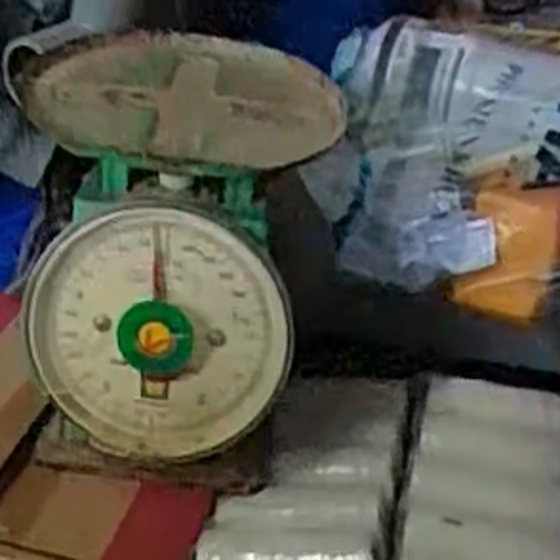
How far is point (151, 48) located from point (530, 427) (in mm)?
312

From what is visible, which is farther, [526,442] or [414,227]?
[414,227]

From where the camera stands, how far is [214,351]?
606 mm

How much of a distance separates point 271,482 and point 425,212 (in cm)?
22.7

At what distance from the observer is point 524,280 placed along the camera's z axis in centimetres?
75.6

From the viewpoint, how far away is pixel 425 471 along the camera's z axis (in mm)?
649

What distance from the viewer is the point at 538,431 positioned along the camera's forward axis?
0.689 m

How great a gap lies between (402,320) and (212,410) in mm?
219

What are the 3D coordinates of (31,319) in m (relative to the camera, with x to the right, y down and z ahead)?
(-0.134, 0.021, 0.619)

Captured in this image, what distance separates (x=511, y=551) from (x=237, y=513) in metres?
0.144

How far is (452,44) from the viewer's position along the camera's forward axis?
84.2cm

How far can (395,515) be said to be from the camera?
1.995 ft

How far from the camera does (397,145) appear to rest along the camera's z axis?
2.569ft

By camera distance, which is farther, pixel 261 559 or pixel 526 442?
pixel 526 442

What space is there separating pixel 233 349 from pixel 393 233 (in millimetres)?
199

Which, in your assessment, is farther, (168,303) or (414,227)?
(414,227)

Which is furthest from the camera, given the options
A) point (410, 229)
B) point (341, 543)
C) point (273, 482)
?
point (410, 229)

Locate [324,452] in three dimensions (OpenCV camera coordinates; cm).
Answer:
(2.6, 9.8, 65.3)

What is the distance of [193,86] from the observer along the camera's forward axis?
609 mm

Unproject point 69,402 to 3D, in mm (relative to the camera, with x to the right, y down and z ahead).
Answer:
(-114, 66, 619)

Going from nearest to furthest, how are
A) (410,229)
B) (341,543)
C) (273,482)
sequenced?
(341,543)
(273,482)
(410,229)

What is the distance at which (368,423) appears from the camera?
2.224ft

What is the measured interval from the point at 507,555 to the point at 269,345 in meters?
0.164
